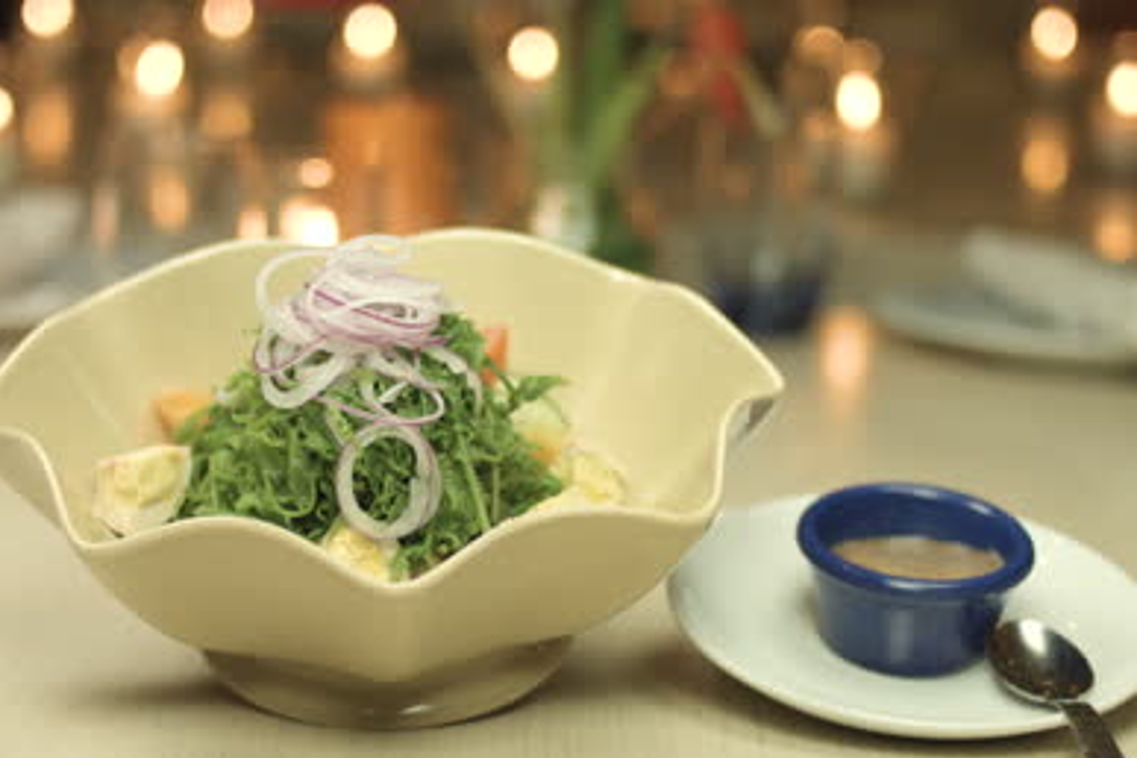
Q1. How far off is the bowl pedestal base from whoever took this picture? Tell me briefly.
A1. Close to 83.5 centimeters.

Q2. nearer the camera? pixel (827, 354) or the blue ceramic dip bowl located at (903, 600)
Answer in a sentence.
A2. The nearer one is the blue ceramic dip bowl located at (903, 600).

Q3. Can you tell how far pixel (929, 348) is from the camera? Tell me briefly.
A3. 130.7 centimeters.

